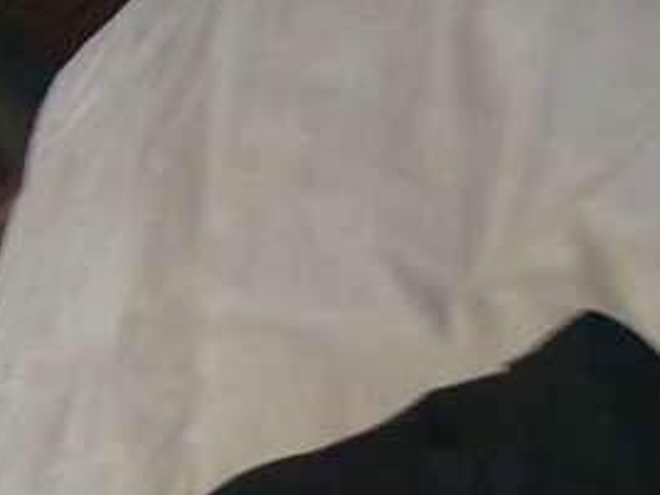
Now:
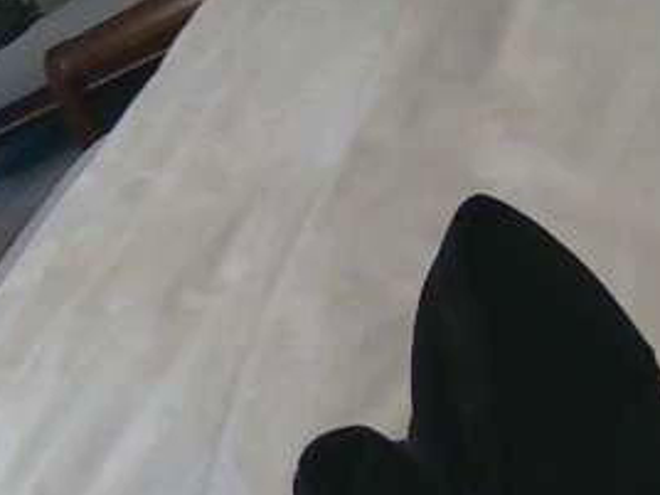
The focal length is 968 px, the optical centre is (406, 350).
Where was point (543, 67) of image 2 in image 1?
[225, 219]
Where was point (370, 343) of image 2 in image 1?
[156, 456]
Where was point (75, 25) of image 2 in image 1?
out of view
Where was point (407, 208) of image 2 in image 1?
[162, 354]
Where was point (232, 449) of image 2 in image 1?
out of view
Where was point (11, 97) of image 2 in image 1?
out of view
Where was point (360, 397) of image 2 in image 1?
out of view
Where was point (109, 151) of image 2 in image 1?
out of view
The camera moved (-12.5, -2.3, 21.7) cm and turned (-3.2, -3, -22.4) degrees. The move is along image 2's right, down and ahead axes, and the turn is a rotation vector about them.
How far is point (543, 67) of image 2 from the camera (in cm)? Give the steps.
Match in image 1: (225, 219)
Lens distortion: small
Without the rotation = (225, 219) rotated by (3.2, 3, 22.4) degrees = (348, 116)
Shift in x = 348 - 543 = -195 px
Pixels from centre = 348 - 406 = -58 px
Depth = (focal length * move right - pixels from centre * move ahead) / shift = (968 * (-12.5) - (-58) * 21.7) / (-195) = (-12100 - (-1258.6)) / (-195) = -10841.4 / (-195) = 55.6 cm
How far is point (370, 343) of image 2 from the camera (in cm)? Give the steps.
Match in image 1: (156, 456)
Lens distortion: small
Without the rotation = (156, 456) rotated by (3.2, 3, 22.4) degrees = (198, 310)
Shift in x = 198 - 370 = -172 px
Pixels from centre = 198 - 406 = -208 px
Depth = (focal length * move right - pixels from centre * move ahead) / shift = (968 * (-12.5) - (-208) * 21.7) / (-172) = (-12100 - (-4513.6)) / (-172) = -7586.4 / (-172) = 44.1 cm
